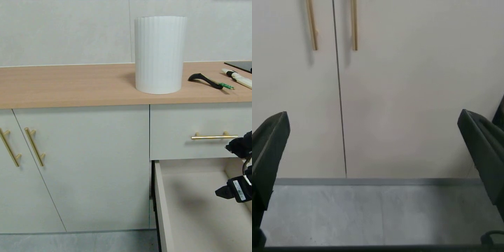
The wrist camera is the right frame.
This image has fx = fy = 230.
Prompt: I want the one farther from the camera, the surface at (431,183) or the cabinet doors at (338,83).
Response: surface at (431,183)

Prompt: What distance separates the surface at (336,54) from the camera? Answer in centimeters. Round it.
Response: 48

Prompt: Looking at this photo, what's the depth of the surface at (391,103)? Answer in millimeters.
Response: 573

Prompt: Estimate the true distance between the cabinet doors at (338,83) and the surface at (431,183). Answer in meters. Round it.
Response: 0.55

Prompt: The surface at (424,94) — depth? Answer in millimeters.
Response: 565

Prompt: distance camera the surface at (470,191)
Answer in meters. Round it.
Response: 0.86

